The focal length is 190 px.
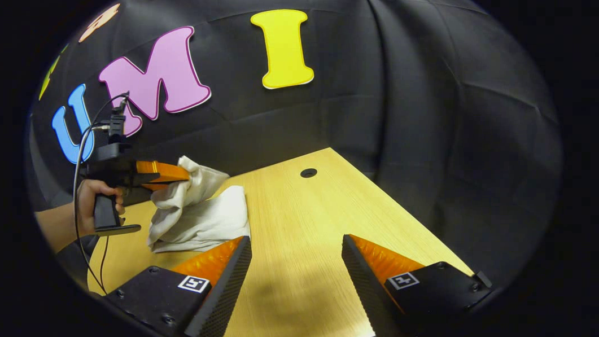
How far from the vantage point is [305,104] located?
1.921 feet

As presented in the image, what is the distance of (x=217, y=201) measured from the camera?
484 millimetres

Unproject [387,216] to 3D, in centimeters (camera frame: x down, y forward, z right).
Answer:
(11.8, 34.2, 18.8)

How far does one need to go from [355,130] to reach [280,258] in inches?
22.22

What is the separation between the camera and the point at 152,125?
419 millimetres

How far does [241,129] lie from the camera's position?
1.816ft

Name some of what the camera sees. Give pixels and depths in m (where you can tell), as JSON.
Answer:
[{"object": "table", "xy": [304, 246], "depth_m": 0.334}, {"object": "trousers", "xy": [202, 218], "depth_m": 0.421}, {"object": "cable", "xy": [82, 144]}]

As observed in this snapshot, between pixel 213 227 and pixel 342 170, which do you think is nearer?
pixel 213 227

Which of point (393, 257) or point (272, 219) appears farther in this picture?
point (272, 219)

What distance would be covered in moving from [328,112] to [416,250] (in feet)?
1.866

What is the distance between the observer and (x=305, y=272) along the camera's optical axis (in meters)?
0.277

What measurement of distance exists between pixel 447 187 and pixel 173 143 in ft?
3.389

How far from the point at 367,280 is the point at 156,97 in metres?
0.640

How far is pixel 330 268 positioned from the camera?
27.4 cm

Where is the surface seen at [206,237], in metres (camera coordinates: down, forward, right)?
(0.191, 0.362, -0.218)

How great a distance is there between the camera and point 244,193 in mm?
555

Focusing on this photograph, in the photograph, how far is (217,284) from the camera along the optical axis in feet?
0.238

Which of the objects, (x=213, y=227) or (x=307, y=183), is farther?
(x=307, y=183)
